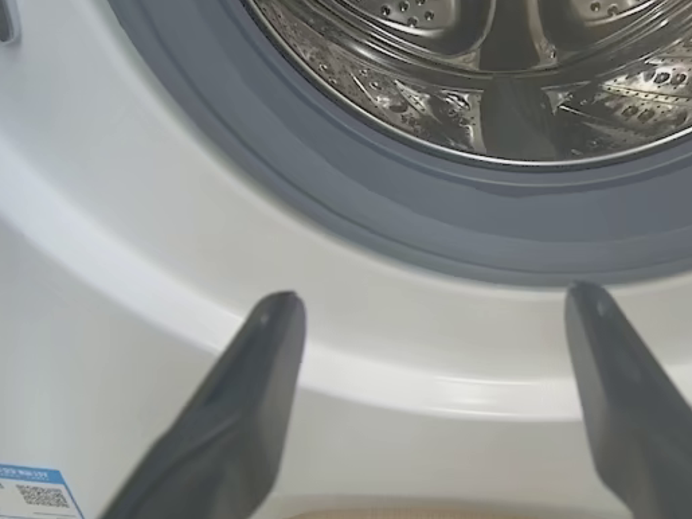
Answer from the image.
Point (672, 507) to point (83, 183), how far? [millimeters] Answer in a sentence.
The straight-line distance between point (672, 507) and point (83, 183) is 246 millimeters.
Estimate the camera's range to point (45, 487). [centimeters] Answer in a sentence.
Along the camera's viewing axis, point (45, 487) is 42.2 centimeters out.
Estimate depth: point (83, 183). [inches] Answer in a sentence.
The camera sees point (83, 183) at a depth of 10.6 inches.
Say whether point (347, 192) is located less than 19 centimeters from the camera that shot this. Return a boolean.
false
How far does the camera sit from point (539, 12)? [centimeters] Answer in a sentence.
Seen from the camera, point (539, 12) lies at a depth of 52.1 centimeters.
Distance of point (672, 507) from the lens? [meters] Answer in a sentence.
From the lens, point (672, 507) is about 0.068 meters away.
